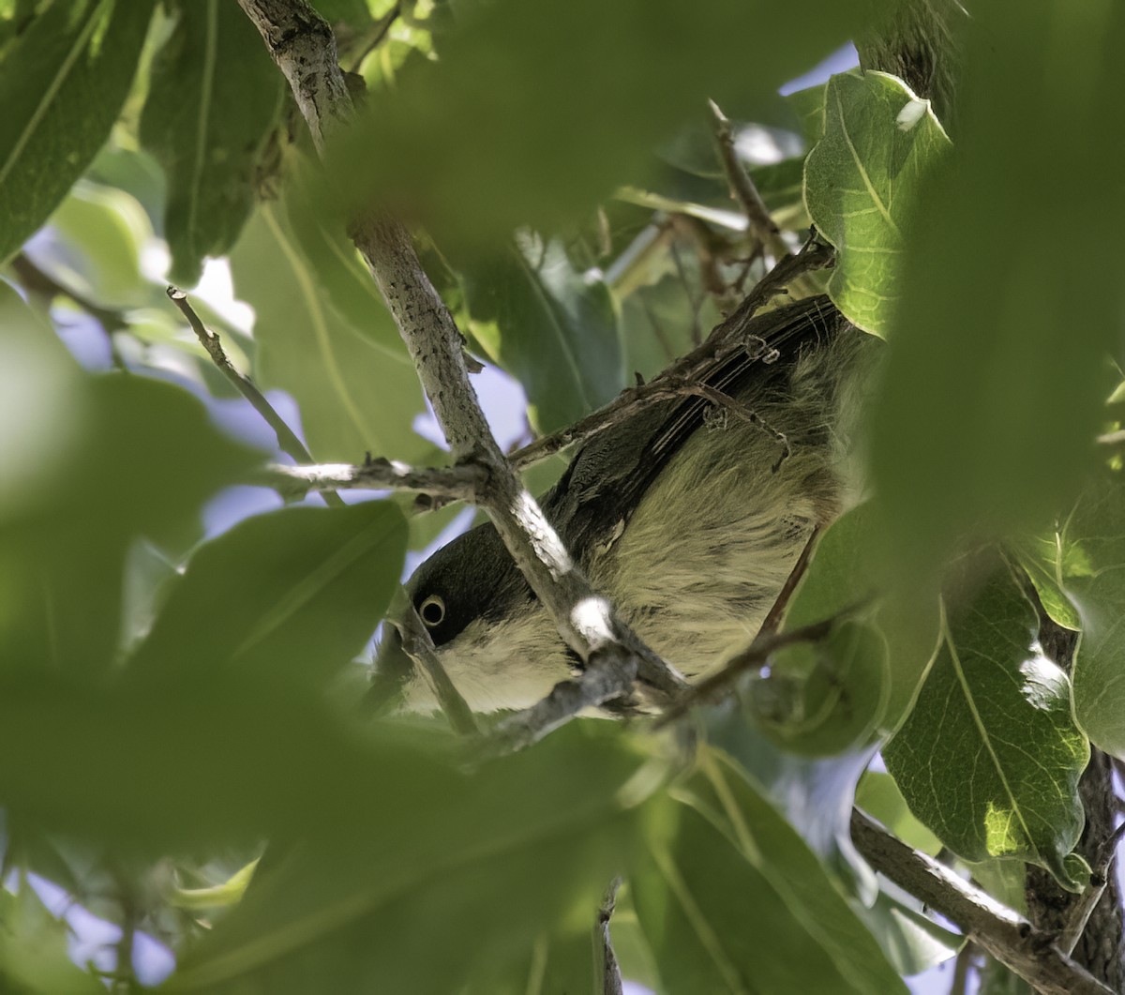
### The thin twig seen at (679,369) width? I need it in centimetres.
0.4 cm or so.

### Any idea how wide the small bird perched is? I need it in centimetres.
Somewhere near 4.5 cm.

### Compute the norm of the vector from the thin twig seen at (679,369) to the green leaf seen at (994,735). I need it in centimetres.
My estimate is 7.2 cm.

